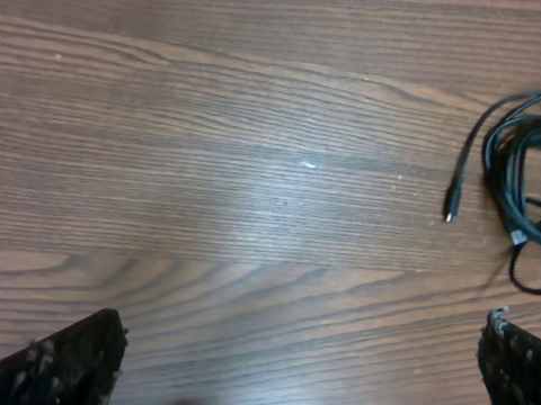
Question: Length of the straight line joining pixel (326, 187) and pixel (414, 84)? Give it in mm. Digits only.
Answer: 121

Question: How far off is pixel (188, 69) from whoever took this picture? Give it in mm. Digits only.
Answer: 283

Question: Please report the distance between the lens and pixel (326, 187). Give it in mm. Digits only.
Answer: 290

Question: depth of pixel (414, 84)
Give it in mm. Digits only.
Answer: 306

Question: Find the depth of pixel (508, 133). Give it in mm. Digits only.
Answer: 315

